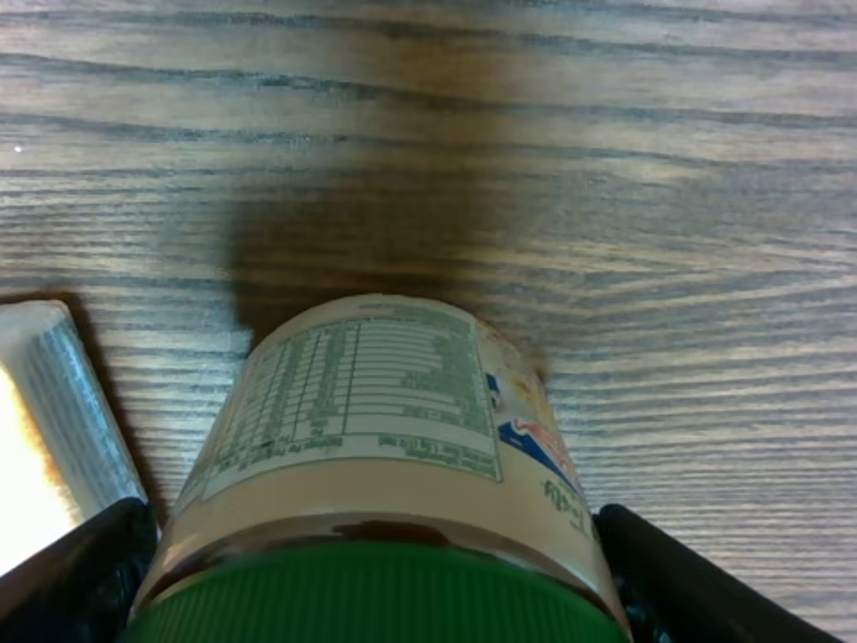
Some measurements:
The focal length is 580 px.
In a straight line, how far is the lid from the fingertips? Tell me briefly.
Answer:
3.9 centimeters from the fingertips.
